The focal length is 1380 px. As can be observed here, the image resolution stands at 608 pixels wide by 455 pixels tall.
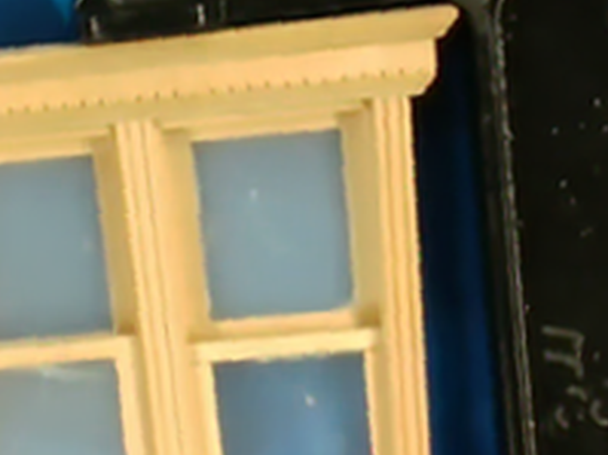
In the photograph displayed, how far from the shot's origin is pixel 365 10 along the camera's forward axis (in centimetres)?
33.2

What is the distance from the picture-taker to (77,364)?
14.17 inches

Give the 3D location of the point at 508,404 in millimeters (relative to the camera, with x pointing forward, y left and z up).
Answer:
(353, -51, -44)

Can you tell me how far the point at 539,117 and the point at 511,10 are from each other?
0.027m

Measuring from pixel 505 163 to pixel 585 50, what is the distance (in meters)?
0.033

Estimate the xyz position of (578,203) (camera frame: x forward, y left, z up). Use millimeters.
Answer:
(351, -68, 6)

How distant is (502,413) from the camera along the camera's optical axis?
0.363 meters

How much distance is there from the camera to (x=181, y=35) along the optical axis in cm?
32.7

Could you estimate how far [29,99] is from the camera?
332 millimetres

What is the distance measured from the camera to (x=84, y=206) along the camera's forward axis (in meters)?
0.355

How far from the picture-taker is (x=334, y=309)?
1.187ft

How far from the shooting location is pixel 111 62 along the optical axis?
0.329 m

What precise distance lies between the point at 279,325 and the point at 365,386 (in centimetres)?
2.7

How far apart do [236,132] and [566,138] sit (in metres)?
0.082

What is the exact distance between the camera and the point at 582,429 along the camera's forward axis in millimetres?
362

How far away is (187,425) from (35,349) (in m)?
0.044

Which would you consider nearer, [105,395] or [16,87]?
[16,87]

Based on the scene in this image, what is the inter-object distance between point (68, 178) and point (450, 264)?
0.334 feet

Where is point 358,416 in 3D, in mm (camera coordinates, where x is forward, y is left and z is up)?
(367, -14, -50)
